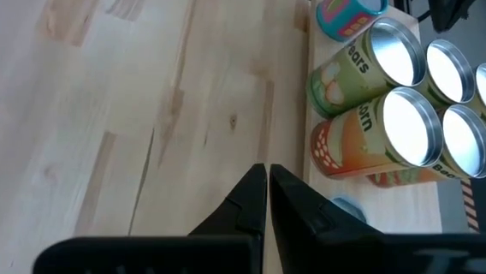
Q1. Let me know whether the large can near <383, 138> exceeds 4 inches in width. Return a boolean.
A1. False

